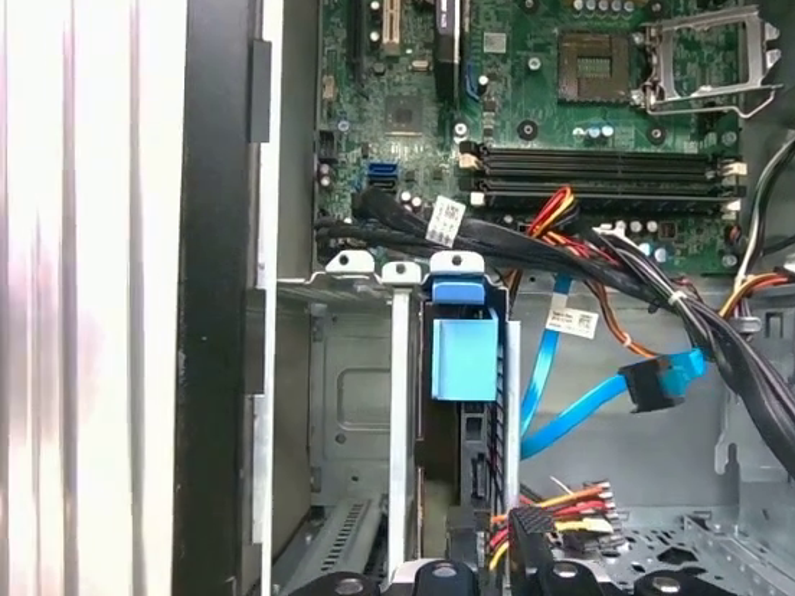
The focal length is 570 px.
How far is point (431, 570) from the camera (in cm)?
11.2
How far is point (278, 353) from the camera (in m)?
0.266
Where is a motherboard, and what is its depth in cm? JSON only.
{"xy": [481, 81], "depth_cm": 31.7}
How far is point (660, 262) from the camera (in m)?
0.328
